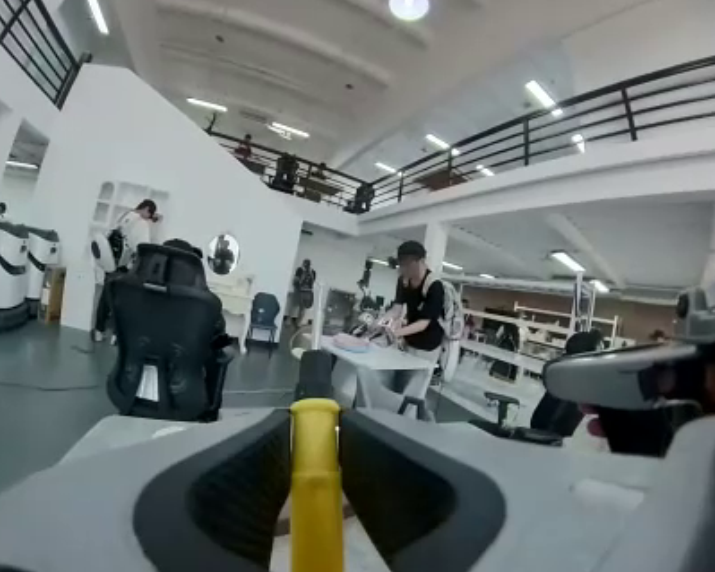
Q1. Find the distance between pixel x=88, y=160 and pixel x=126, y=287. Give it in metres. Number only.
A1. 3.26

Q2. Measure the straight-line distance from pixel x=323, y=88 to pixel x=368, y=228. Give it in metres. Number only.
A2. 3.97

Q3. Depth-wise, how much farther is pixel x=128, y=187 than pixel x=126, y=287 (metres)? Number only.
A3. 1.71

